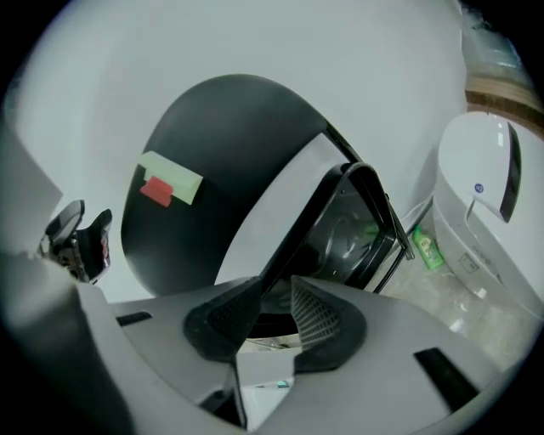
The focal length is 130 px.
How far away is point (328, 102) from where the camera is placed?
19.9cm

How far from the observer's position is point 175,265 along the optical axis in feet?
0.59

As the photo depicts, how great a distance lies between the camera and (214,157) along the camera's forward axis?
14.9 cm

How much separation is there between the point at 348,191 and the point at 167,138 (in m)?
0.32

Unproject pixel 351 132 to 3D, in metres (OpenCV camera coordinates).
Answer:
(0.176, -0.184, 0.233)

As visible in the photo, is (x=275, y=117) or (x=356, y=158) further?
(x=356, y=158)

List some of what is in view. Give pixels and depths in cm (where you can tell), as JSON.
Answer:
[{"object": "backrest", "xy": [212, 144], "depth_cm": 14.3}, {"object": "black frame bar", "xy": [297, 244]}]

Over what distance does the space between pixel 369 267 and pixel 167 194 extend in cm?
58.9

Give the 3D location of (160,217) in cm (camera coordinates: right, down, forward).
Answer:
(-16.7, 0.4, 15.5)

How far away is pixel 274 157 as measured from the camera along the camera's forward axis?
172 mm

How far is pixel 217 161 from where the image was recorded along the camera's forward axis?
0.15 meters

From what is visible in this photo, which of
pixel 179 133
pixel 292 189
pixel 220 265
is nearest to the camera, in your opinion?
pixel 179 133

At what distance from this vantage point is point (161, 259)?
171mm

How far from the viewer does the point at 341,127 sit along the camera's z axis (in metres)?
0.23

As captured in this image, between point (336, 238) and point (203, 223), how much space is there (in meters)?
0.27

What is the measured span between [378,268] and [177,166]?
60.4cm

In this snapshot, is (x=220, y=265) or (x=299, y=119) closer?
(x=299, y=119)

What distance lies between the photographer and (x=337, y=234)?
276mm
